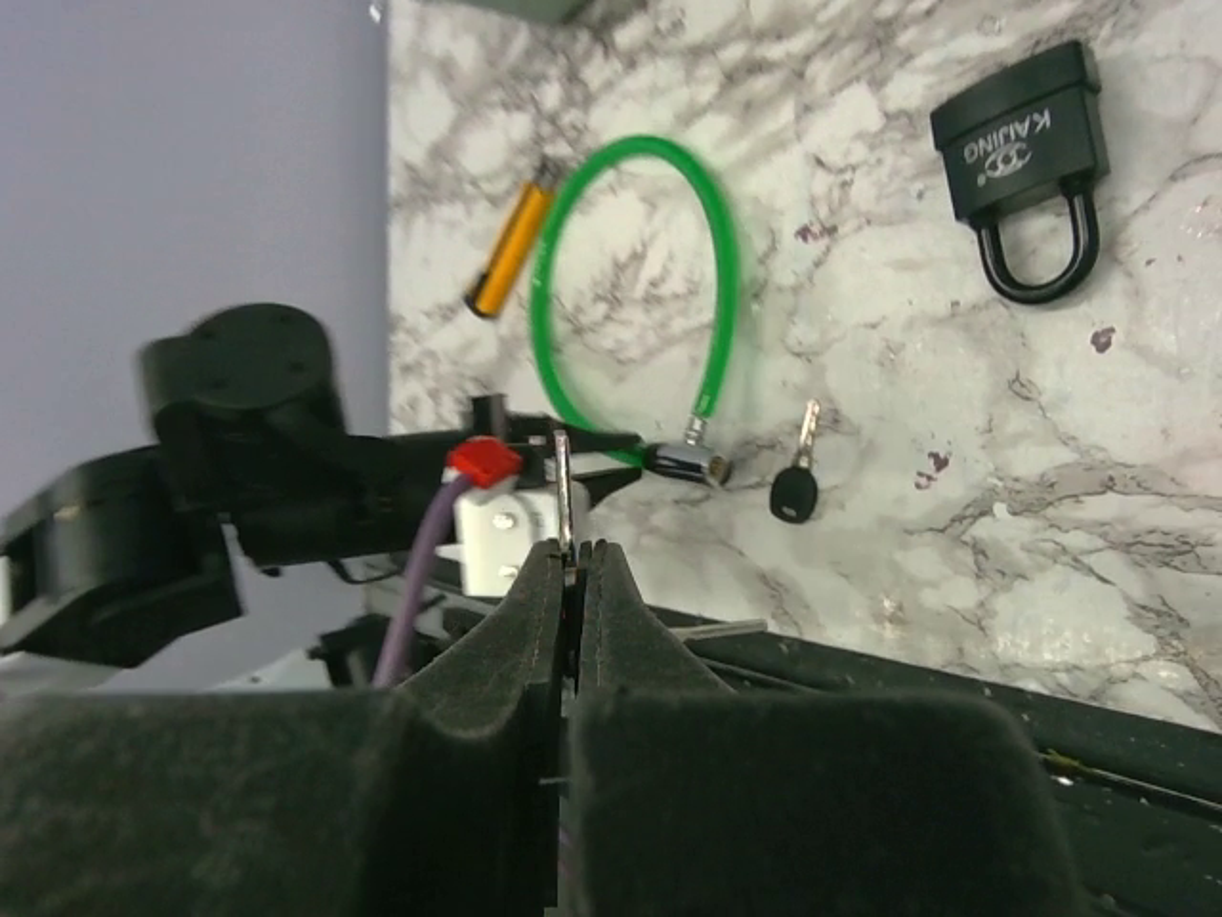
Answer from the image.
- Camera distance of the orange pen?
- ~563 mm
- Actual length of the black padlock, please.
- ~88 mm
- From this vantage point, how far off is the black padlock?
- ~277 mm
